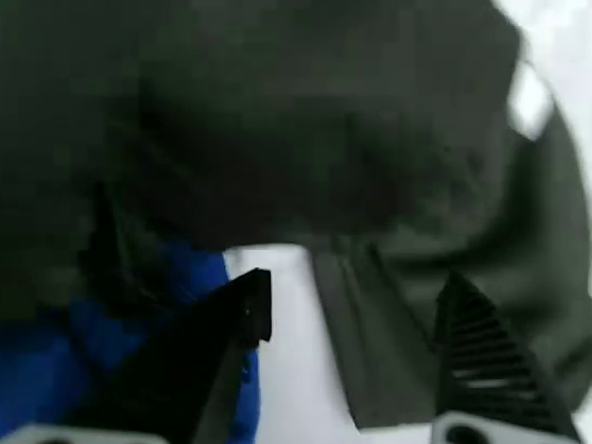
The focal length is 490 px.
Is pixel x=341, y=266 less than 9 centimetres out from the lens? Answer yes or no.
No.
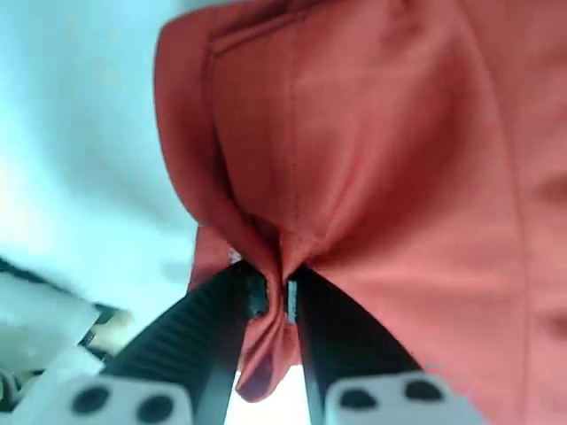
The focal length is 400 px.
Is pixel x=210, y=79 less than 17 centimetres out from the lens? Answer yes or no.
Yes.
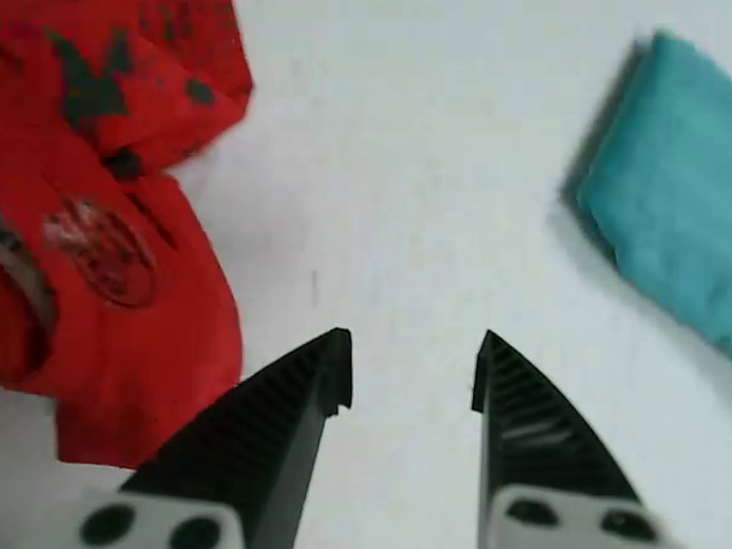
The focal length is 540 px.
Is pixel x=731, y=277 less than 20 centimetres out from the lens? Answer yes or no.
No.
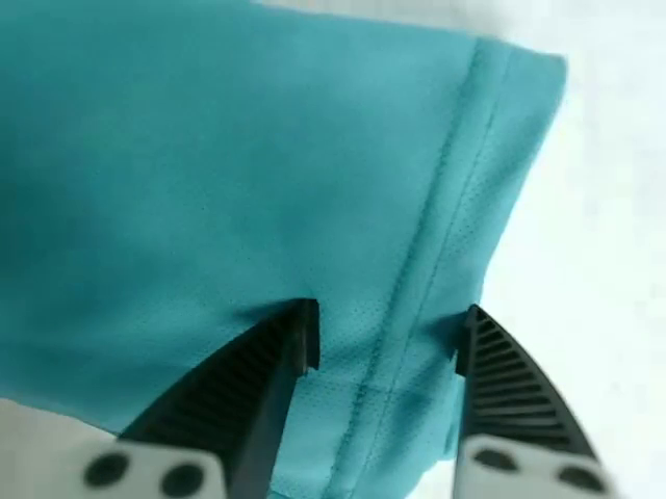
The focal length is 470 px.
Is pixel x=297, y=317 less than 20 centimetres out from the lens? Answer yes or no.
Yes.
